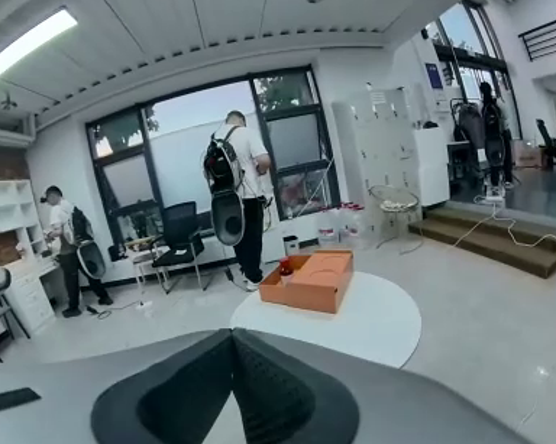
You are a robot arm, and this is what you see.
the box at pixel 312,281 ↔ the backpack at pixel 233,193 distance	134.6 cm.
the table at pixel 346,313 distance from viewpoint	56.0 cm.
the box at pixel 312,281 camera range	61.0 cm.
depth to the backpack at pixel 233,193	180.3 cm.
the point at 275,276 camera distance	73.8 cm.
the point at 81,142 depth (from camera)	232.6 cm.
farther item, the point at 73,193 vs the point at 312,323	The point at 73,193.
